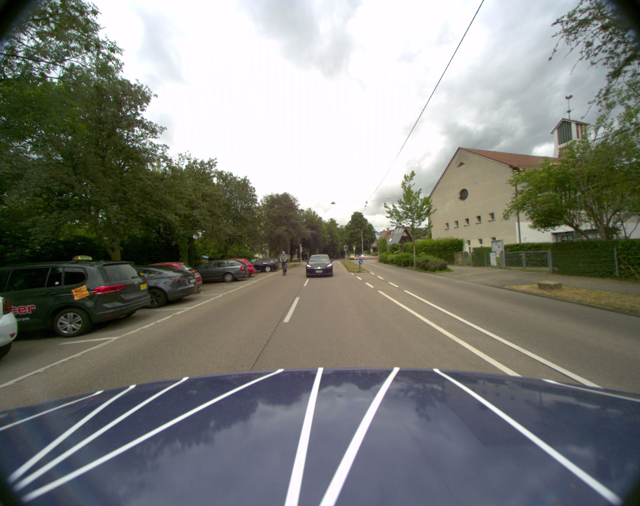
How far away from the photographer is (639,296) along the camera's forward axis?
6.60 metres

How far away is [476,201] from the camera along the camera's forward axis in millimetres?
28237

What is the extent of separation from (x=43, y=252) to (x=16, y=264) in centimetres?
118

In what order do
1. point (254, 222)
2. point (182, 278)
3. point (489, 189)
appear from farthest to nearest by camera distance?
point (489, 189), point (254, 222), point (182, 278)

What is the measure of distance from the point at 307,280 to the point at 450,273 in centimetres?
926

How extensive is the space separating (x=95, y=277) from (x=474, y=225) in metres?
34.3

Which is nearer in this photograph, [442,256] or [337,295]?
[337,295]

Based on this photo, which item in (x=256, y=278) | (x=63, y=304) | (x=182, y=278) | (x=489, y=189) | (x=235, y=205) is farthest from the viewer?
(x=489, y=189)

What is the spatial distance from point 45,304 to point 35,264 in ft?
47.0

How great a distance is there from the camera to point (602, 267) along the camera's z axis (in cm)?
883

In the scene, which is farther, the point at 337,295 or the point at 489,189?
the point at 489,189

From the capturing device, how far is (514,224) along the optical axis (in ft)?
79.0

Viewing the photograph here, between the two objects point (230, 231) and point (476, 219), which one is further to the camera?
point (476, 219)

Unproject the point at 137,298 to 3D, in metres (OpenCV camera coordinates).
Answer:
(-4.84, 1.13, 5.91)

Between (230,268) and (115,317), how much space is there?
9520 mm

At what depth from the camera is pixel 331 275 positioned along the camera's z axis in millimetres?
15941

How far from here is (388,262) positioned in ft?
95.8

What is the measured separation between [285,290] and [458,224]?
3027 centimetres

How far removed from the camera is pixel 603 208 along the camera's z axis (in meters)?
8.69

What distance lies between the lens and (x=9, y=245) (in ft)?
38.5

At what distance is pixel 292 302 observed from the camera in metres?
7.87

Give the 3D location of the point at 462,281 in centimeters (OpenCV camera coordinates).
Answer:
(737, 136, 1170)

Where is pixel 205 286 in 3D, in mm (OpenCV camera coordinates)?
(-7180, 1916, 13973)
